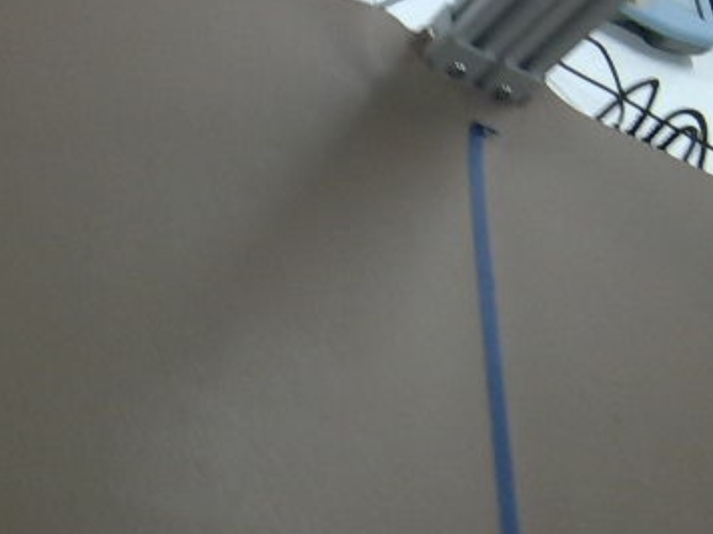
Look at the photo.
The depth of pixel 163,295 is 13.7 inches.
The camera sees pixel 187,73 at a depth of 16.4 inches.
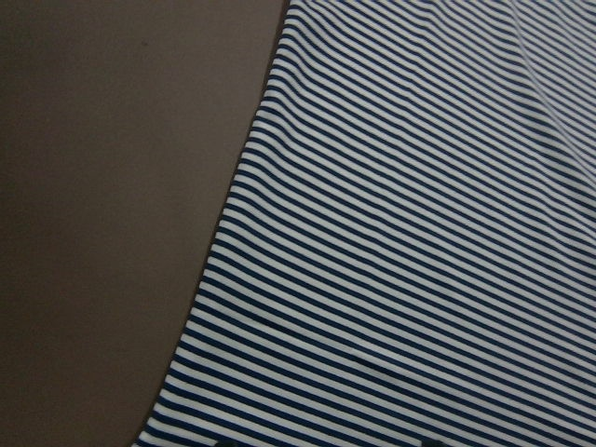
The depth of pixel 214,78 is 8.8 inches.
The camera sees pixel 6,265 at a depth of 7.3 inches.
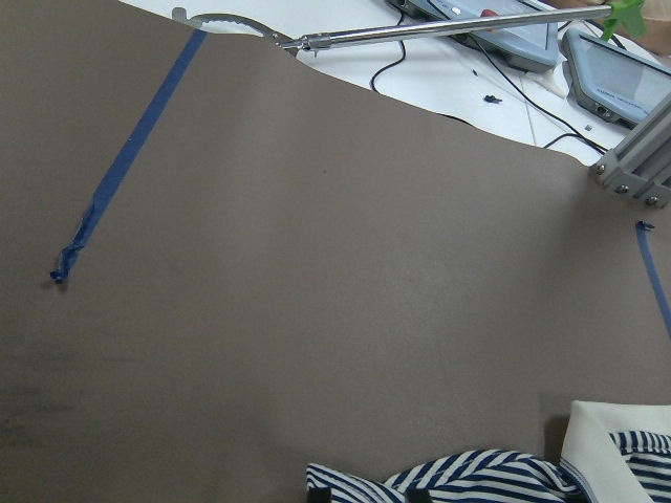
The depth of pixel 102,147 is 11.7 inches.
The camera sees pixel 528,203 at a depth of 15.5 inches.
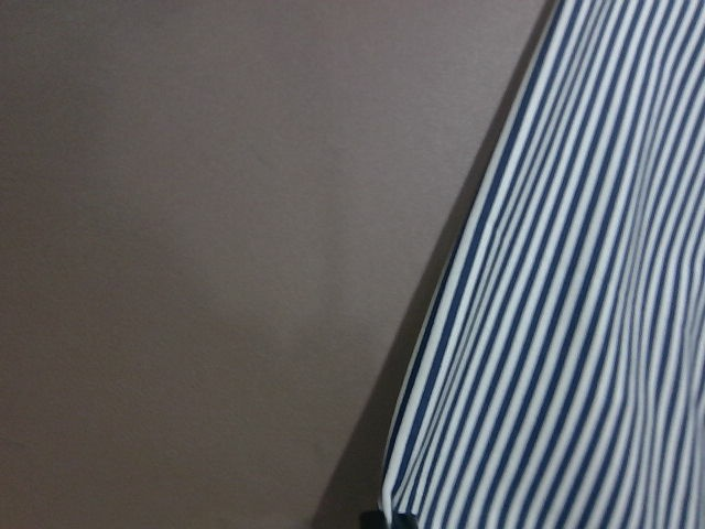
The depth of pixel 144,285 is 6.0 inches.
The camera sees pixel 107,418 at a depth of 5.8 inches.
